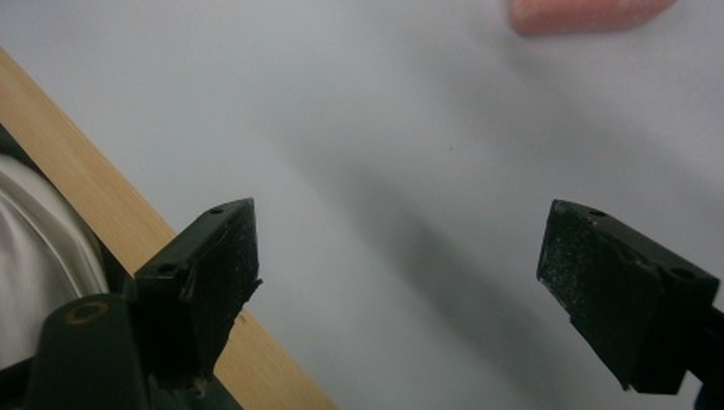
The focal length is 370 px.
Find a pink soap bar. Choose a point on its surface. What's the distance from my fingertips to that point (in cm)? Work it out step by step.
Where the fingertips would meet: at (390, 226), depth ≈ 11.2 cm
Pink soap bar: at (538, 17), depth ≈ 13.3 cm
Forward = object depth - fingertip depth = 13.3 - 11.2 = 2.1 cm
Right of the fingertips ≈ 5.5 cm
Down from the fingertips ≈ -7.4 cm
Total distance = √(forward² + right² + down²) = √(2.1² + 5.5² + (-7.4)²) = 9.5 cm
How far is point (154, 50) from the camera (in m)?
0.19
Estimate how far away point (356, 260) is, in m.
0.16
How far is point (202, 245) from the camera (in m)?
0.06
